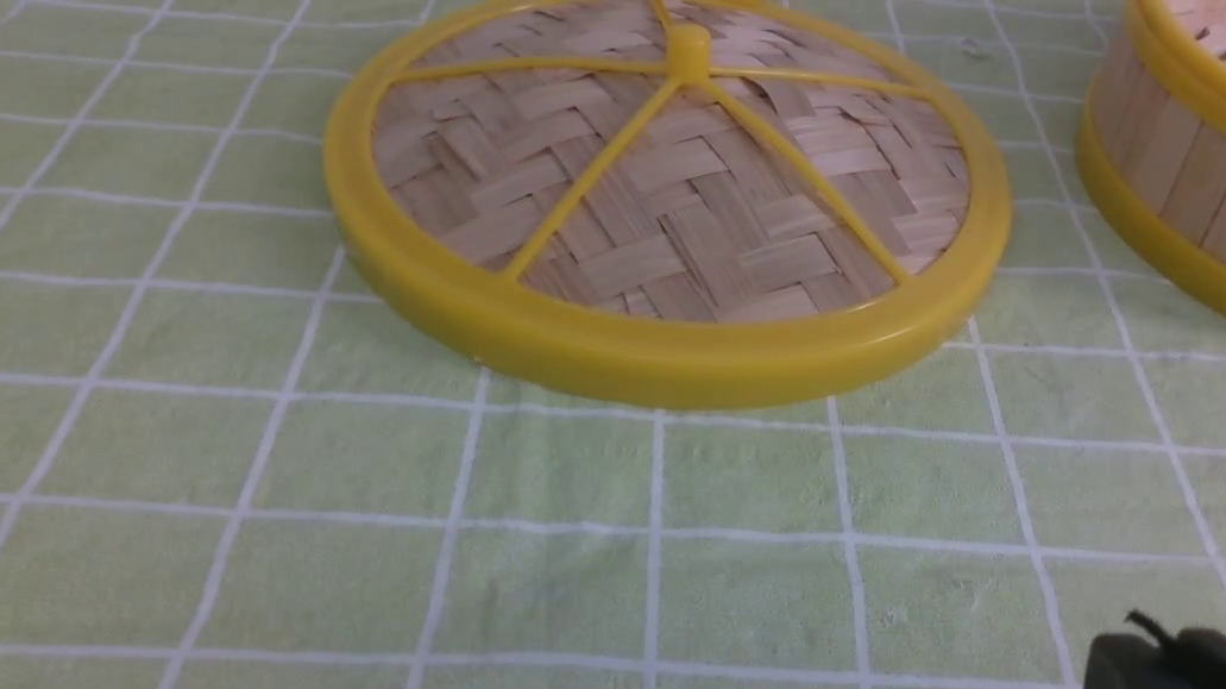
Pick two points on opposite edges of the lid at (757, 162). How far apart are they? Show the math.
Actual size ≈ 18.8 cm
Edges: (373, 154), (965, 167)
Apparent size = √((965 − 373)² + (167 − 154)²) = 592 px
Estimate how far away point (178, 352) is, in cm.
28.5
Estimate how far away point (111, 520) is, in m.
0.247
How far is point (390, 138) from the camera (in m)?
0.323
